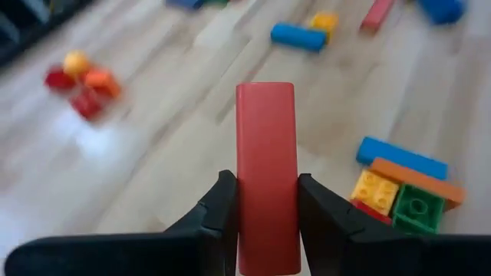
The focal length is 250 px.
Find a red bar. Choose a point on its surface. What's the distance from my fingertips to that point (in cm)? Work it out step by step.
Where the fingertips would meet: at (270, 183), depth ≈ 11.0 cm
Red bar: at (266, 139), depth ≈ 9.9 cm
Ahead = object depth - fingertip depth = 9.9 - 11.0 = -1.1 cm
Right of the fingertips ≈ -0.3 cm
Down from the fingertips ≈ -2.0 cm
Straight-line distance = sqrt(ahead^2 + right^2 + down^2) = sqrt((-1.1)^2 + (-0.3)^2 + (-2.0)^2) = 2.3 cm
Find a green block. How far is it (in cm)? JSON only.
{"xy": [418, 207], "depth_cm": 21.0}
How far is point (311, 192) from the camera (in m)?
0.084
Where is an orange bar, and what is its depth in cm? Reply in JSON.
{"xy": [400, 173], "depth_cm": 22.3}
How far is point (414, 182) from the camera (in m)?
0.217
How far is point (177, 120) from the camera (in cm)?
31.6
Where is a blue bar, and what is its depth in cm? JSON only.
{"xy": [374, 148], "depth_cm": 24.6}
